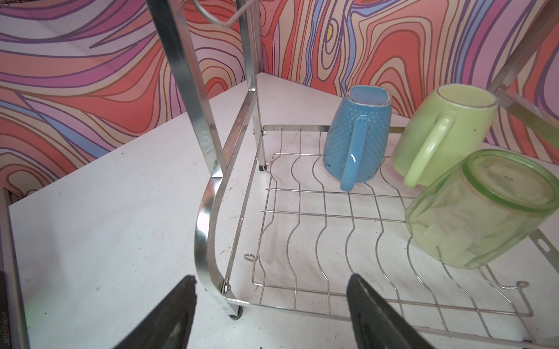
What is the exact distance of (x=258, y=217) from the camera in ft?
1.028

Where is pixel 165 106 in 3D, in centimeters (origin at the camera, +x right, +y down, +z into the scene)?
(-30.0, -18.4, 57.0)

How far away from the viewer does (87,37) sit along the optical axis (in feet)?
1.304

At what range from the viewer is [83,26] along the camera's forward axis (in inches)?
15.21

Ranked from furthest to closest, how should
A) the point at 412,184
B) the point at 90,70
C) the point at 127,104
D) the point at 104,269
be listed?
the point at 127,104 → the point at 90,70 → the point at 104,269 → the point at 412,184

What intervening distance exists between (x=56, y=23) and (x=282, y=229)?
0.539 meters

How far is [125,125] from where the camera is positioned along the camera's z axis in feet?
1.683

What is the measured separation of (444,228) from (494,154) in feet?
0.250

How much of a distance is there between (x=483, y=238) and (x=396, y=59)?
1.409 ft

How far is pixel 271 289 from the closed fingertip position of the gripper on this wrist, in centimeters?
17.5

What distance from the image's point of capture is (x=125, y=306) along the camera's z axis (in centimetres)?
24.4

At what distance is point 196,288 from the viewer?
25.2 centimetres

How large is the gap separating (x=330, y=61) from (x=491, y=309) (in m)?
0.568

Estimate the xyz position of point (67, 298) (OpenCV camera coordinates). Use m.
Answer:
(-0.263, 0.153, 0.254)

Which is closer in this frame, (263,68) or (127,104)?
(127,104)

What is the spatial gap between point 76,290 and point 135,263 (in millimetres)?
74

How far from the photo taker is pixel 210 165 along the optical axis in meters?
0.146

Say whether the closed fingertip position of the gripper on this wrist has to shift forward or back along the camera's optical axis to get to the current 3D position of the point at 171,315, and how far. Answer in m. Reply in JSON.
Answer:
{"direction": "back", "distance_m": 0.023}

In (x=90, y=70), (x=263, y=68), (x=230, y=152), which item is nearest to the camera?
(x=230, y=152)

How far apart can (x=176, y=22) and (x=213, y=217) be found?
4.36 inches

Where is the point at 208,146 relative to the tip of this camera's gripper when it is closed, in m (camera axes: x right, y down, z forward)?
(-0.039, -0.068, 0.039)

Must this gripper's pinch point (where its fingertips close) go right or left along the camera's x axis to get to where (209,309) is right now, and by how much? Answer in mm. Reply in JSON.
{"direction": "left", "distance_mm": 69}

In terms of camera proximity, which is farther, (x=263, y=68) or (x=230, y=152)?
(x=263, y=68)

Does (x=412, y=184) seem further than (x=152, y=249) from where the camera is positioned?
No

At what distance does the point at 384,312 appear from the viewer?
67 mm

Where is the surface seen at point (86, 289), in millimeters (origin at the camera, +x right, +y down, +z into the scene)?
(-242, 145, 260)

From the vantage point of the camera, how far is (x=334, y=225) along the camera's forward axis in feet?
0.962
